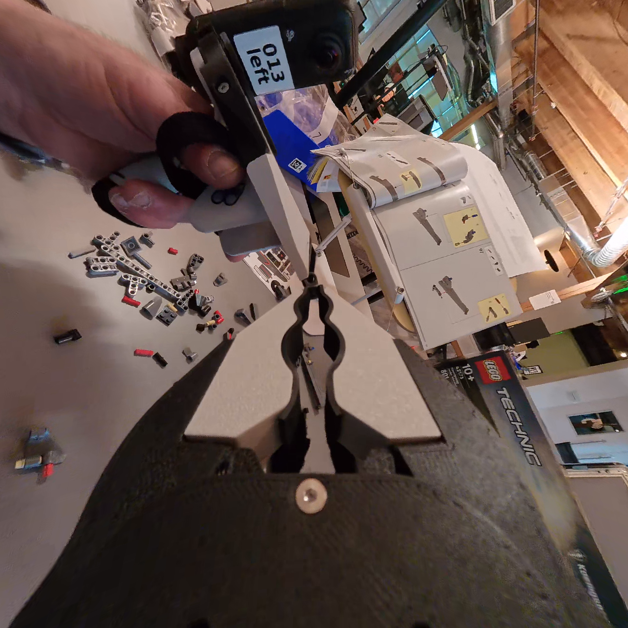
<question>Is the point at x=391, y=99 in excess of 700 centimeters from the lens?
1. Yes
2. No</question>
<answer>2</answer>
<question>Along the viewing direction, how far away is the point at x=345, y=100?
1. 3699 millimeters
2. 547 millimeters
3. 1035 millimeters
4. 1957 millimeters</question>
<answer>3</answer>
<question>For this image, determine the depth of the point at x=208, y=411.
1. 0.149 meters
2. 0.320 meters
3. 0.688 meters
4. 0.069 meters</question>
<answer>4</answer>
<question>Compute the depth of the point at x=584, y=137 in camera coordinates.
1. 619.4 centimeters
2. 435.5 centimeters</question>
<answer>2</answer>
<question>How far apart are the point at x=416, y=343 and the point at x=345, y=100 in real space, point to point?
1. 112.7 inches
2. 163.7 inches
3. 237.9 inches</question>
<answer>1</answer>
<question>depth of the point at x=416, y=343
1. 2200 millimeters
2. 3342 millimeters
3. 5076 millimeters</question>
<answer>2</answer>
